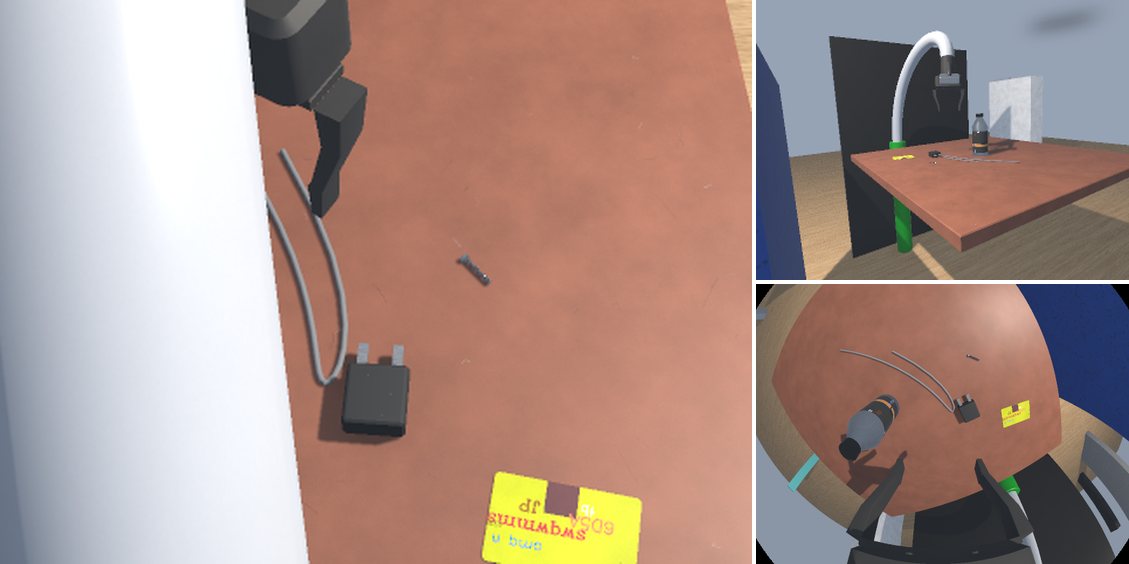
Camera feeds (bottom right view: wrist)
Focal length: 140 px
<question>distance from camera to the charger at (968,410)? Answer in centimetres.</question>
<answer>28.6</answer>
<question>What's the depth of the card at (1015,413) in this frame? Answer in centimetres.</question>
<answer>31.4</answer>
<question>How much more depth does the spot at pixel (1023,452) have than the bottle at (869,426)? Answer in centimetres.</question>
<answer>19.9</answer>
